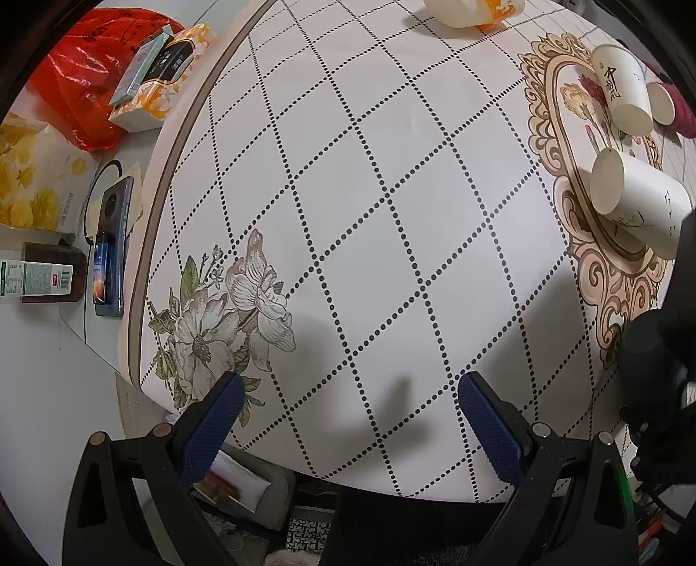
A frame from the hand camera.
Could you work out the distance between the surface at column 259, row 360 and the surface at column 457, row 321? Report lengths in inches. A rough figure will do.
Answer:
roughly 5 inches
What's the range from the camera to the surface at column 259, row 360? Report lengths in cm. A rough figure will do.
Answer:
roughly 18 centimetres
